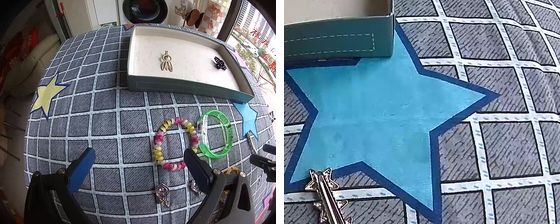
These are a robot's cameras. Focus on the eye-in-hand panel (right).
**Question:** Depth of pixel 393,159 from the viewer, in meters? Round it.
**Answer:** 0.13m.

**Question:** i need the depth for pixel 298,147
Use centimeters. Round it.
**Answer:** 13cm.

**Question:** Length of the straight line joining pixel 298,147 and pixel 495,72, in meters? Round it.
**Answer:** 0.13m.

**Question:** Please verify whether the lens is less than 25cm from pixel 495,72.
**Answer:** Yes.

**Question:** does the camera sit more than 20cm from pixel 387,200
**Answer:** No.

